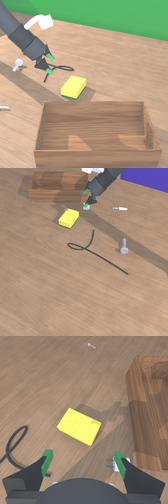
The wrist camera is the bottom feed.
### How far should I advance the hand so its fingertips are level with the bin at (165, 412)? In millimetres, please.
Still 158 mm.

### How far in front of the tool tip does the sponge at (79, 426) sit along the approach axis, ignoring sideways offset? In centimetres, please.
9.4 cm or so.

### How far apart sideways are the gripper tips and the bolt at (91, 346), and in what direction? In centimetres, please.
I'd say 2.6 cm right.

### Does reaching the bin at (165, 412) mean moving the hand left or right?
The bin at (165, 412)? right.

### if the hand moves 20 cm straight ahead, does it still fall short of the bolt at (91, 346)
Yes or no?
Yes.

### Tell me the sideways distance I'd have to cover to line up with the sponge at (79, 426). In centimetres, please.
Around 1.0 cm left.

